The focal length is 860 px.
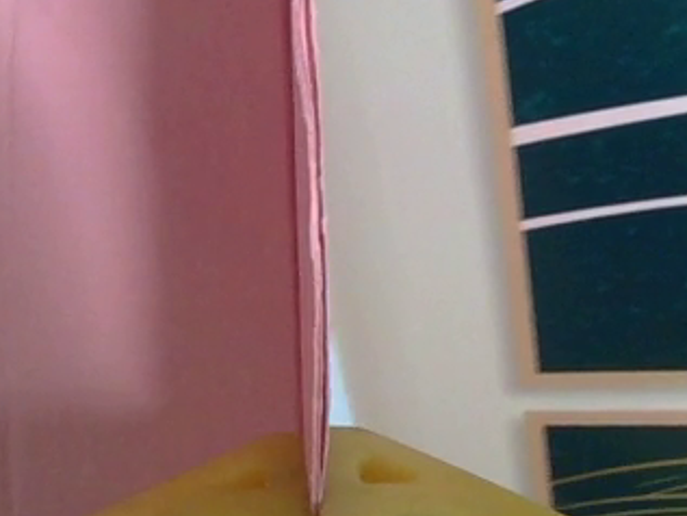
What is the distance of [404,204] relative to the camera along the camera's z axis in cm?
48.4

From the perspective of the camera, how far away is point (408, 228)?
0.493 meters

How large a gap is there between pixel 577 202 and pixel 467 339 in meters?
0.114

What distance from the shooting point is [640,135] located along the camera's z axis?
442mm

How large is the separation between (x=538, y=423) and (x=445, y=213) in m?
0.167

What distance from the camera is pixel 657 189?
0.458m

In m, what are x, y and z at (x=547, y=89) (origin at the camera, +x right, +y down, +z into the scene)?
(0.103, -0.086, 0.435)

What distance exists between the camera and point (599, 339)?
52.1 cm

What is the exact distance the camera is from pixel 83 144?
11.0cm

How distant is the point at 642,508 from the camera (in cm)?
59.3

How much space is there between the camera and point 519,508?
0.075 metres

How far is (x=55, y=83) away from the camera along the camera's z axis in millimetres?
110

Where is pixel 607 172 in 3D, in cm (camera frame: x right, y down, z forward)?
(13.9, -4.6, 45.7)

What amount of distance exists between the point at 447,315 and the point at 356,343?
0.200ft

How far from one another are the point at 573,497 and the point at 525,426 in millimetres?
71

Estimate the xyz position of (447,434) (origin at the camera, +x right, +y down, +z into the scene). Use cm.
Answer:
(6.7, 11.4, 58.0)

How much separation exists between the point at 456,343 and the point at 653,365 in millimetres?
115
